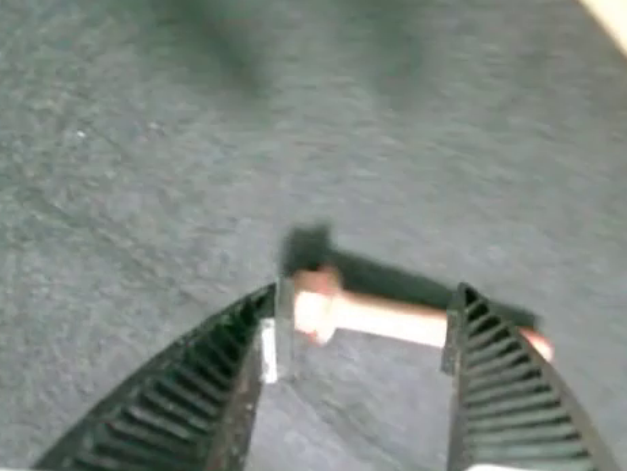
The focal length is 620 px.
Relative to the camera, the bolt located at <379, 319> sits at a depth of 16.5 cm.
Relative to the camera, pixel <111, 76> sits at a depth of 13.7 cm.
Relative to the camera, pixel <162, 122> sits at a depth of 14.2 cm.
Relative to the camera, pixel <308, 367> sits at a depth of 17.3 cm.
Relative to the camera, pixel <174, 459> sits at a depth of 8.4 cm.
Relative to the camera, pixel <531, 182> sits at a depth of 15.1 cm.
